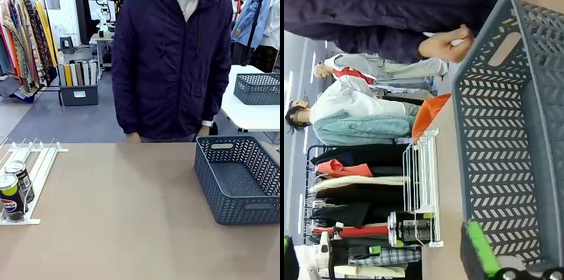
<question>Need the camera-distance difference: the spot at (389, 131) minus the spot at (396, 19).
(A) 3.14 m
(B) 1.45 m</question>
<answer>(B) 1.45 m</answer>
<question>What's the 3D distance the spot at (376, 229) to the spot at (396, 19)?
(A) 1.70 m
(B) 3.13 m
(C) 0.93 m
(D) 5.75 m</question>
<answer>(A) 1.70 m</answer>
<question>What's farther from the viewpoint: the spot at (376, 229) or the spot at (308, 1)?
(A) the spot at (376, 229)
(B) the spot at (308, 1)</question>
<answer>(A) the spot at (376, 229)</answer>
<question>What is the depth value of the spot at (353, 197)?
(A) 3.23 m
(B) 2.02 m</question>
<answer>(B) 2.02 m</answer>
